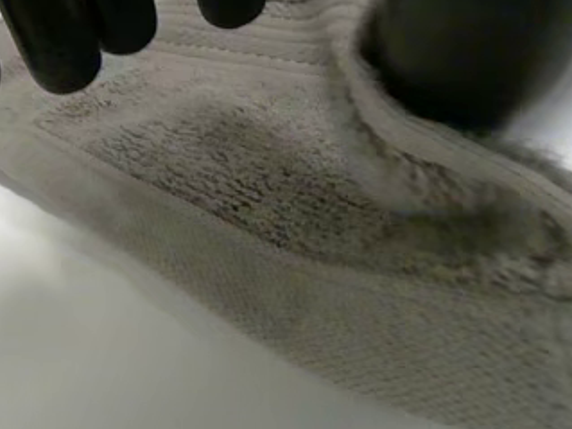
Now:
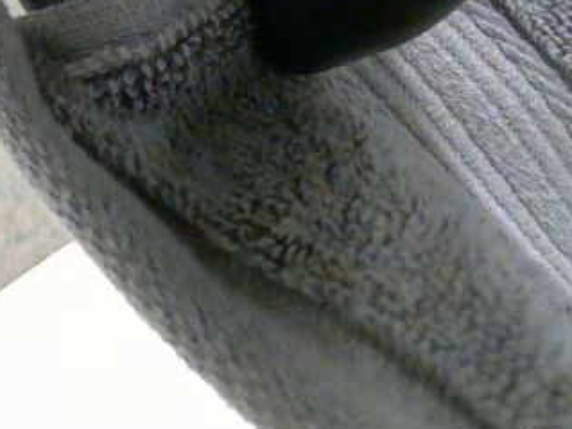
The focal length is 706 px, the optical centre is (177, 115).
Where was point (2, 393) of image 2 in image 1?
out of view
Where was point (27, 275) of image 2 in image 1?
out of view
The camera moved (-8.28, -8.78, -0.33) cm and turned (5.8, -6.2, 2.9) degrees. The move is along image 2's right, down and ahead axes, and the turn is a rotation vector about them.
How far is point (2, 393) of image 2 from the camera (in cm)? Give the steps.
Same point in image 1: out of view, so can't triangulate
Depth ≈ 43.1 cm
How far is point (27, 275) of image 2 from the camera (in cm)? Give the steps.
Same point in image 1: out of view, so can't triangulate
Depth ≈ 58.9 cm
